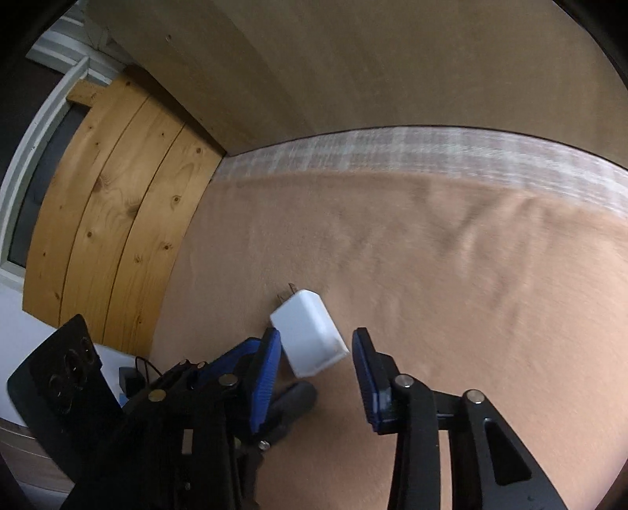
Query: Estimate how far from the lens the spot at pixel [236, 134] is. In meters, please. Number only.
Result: 0.268
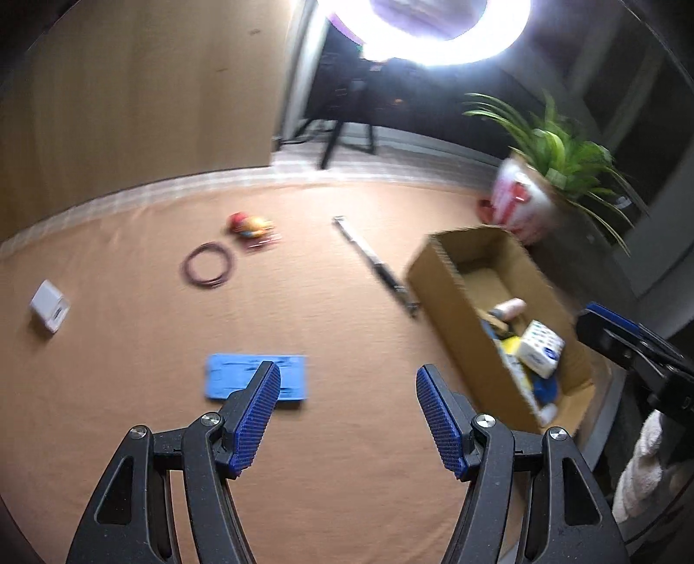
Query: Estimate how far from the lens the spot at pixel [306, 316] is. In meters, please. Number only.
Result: 0.254
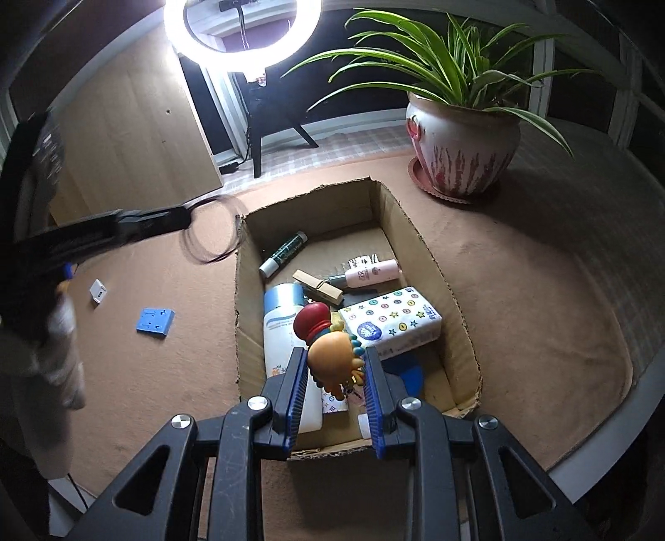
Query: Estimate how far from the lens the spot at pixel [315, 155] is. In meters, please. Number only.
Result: 0.477
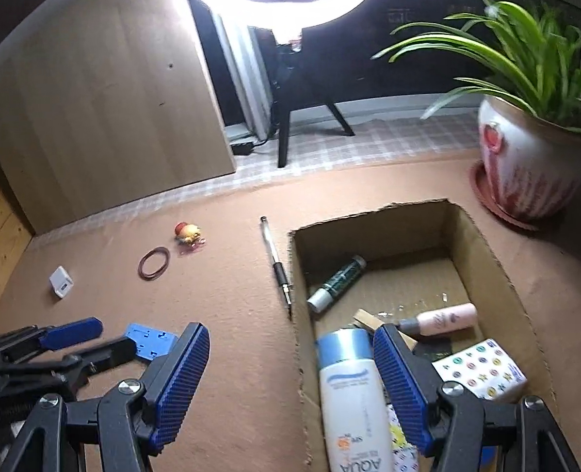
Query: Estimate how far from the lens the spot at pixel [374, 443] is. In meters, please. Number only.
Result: 0.162
